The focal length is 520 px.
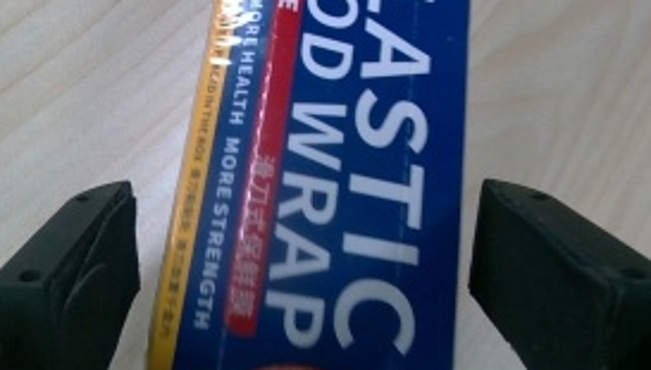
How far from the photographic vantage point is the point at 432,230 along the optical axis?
0.277 feet

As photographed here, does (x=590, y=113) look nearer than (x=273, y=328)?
No

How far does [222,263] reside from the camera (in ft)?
0.24

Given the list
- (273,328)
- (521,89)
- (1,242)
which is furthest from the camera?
(521,89)

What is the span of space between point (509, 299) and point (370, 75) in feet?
0.14

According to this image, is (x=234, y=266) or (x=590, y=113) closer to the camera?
(x=234, y=266)

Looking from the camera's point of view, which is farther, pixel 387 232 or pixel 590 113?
pixel 590 113

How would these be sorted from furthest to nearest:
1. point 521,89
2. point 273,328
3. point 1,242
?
point 521,89 → point 1,242 → point 273,328

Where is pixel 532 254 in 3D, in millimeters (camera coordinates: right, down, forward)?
(30, 10, 81)

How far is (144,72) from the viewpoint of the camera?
0.454ft

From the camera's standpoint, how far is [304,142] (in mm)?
82

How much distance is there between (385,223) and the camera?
82 mm

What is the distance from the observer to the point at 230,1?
87 millimetres

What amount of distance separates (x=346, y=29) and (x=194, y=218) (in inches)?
1.61

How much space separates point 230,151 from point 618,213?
5.29 inches

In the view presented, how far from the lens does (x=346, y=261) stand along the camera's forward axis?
79 mm

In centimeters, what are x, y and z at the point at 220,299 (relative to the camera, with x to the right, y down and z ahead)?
(-1.5, 1.6, 7.3)

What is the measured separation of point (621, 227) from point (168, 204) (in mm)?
132

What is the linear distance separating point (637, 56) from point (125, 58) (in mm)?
164

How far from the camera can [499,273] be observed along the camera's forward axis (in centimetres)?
9.0

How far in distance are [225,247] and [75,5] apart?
103 millimetres

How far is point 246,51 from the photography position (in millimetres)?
84

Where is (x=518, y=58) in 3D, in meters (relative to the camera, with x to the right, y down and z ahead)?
(0.060, -0.040, 0.172)
